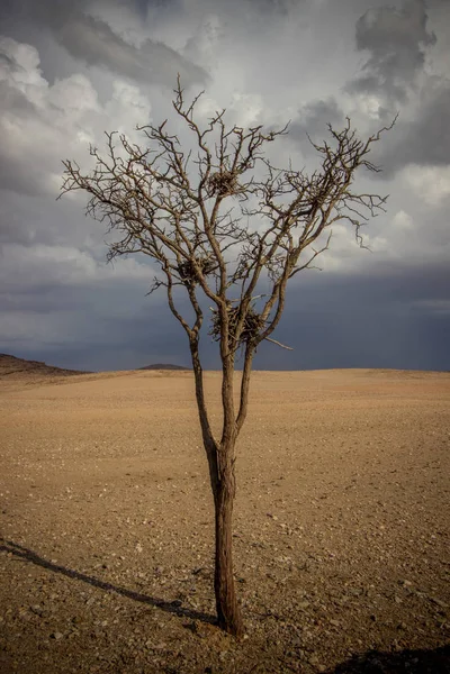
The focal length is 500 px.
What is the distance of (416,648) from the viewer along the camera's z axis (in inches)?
219

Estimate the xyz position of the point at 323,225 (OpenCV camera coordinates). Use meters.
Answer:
(1.19, -1.36, 6.12)

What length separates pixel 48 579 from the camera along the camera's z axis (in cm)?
728

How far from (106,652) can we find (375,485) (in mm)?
8370

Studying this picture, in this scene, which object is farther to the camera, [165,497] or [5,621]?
[165,497]

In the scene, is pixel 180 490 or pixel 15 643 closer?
pixel 15 643

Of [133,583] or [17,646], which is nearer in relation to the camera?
[17,646]

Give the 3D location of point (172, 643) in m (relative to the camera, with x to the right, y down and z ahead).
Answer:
(-0.58, 3.41, 5.61)

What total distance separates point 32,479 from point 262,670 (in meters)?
9.49

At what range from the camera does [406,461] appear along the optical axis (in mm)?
14656

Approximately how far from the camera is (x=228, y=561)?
573 cm

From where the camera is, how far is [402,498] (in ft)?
36.8

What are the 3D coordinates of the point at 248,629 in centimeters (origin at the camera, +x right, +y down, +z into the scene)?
(27, 341, 588)

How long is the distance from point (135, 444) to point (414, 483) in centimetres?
913

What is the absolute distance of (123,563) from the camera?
7.86 metres

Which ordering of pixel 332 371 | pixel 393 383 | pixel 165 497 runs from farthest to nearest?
pixel 332 371 → pixel 393 383 → pixel 165 497

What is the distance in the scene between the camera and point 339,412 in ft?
77.6

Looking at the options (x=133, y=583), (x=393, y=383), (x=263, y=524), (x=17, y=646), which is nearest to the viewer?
(x=17, y=646)

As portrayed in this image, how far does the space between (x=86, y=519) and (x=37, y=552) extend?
1627 mm

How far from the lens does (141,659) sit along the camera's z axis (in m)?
5.32

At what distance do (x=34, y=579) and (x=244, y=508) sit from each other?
456 centimetres

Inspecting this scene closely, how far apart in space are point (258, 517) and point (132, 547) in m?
2.68

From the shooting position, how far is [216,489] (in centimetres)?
568
